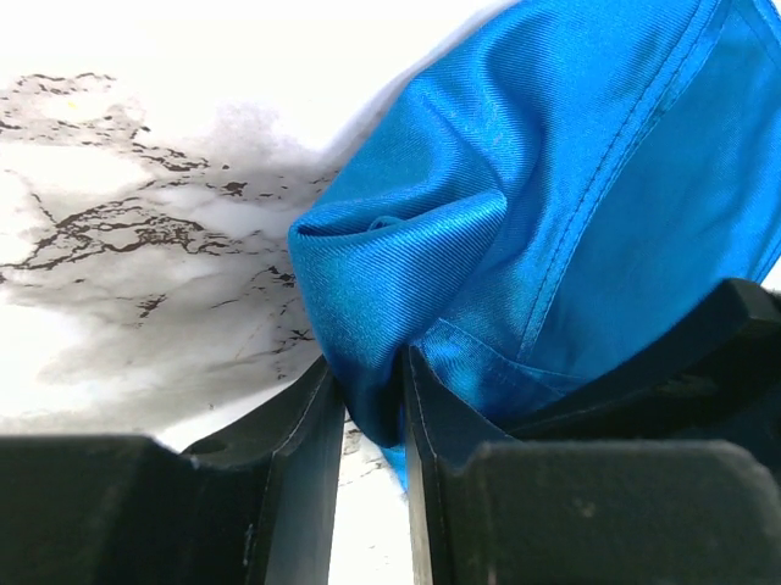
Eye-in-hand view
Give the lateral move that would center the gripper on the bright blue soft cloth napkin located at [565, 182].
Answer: Right by 2.6 inches
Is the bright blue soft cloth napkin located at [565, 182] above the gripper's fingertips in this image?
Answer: Yes
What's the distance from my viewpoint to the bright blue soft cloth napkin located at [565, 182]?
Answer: 6.4 inches
